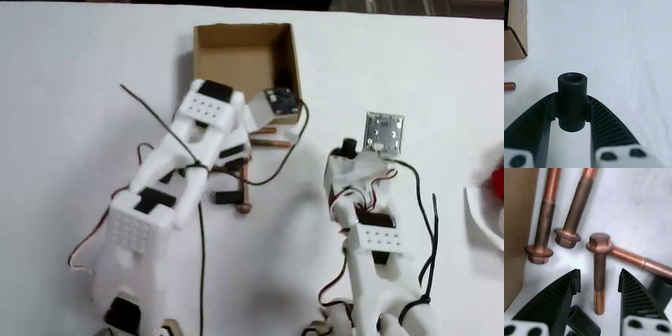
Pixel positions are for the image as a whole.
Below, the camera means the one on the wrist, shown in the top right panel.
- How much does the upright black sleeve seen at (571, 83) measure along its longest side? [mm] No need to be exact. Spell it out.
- forty-one millimetres
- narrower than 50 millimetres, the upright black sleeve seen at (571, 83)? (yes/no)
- yes
